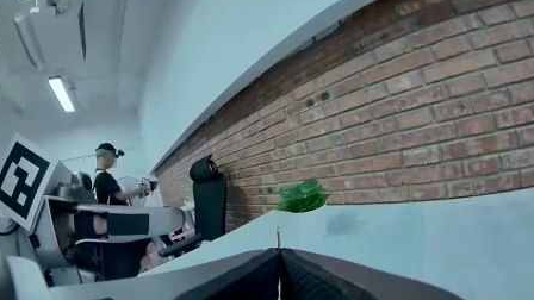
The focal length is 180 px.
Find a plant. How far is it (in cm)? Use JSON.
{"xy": [306, 197], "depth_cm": 48.0}
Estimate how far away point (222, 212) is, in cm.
102.4
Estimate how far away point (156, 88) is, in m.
1.888
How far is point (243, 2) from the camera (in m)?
0.675
